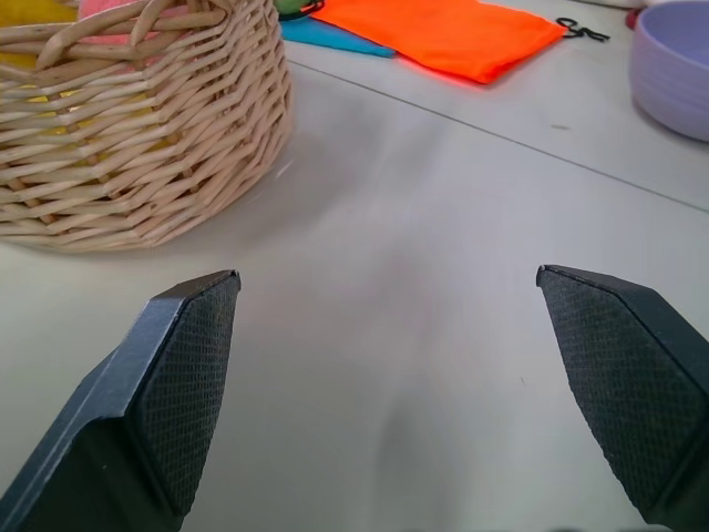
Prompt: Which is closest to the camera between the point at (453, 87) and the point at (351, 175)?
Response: point at (351, 175)

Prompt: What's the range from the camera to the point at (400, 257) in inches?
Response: 8.3

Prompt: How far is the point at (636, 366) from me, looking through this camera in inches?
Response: 2.7

